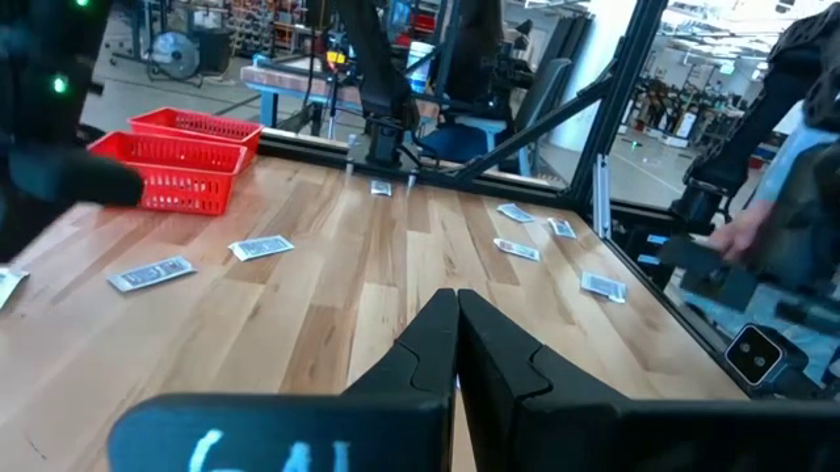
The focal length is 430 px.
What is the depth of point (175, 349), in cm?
30.5
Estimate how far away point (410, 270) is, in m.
0.483
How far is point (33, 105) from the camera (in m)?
0.271
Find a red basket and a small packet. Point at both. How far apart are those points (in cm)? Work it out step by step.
Red basket: pixel (150, 125), depth ~ 56.7 cm
Small packet: pixel (250, 249), depth ~ 44.9 cm
Gap in the image plane ~ 24.8 cm
Depth gap = 56.7 - 44.9 = 11.8 cm
Straight-line distance = sqrt(gap in the image plane**2 + depth gap**2) = sqrt(24.8**2 + 11.8**2) = 27.5 cm
